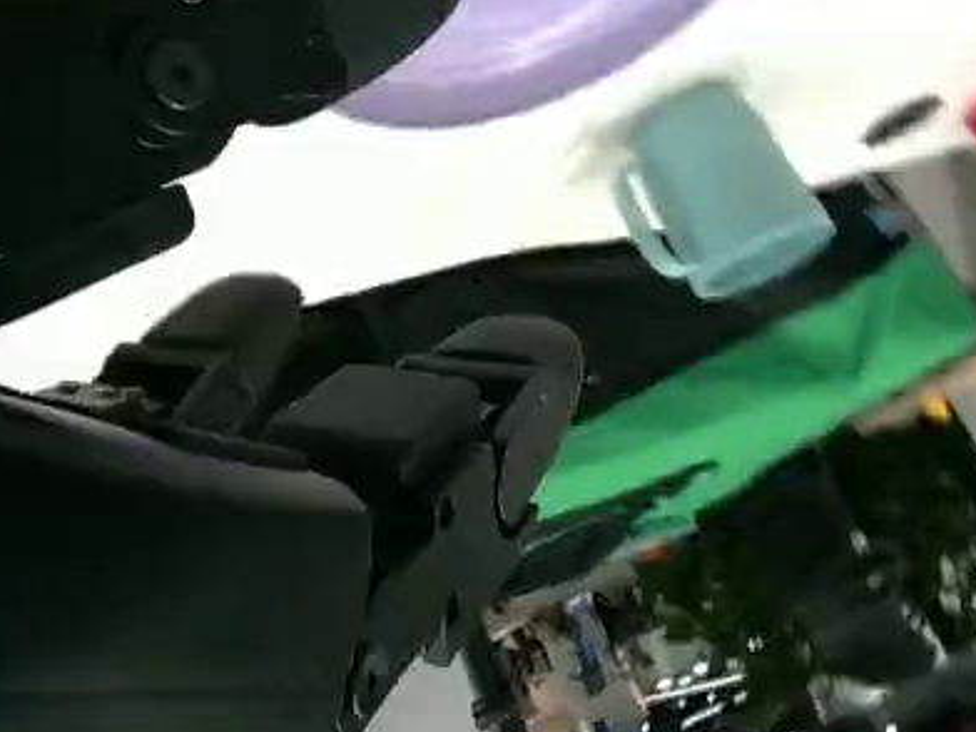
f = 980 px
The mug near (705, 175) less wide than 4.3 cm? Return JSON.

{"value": false}

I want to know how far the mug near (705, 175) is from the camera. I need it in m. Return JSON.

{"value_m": 0.507}

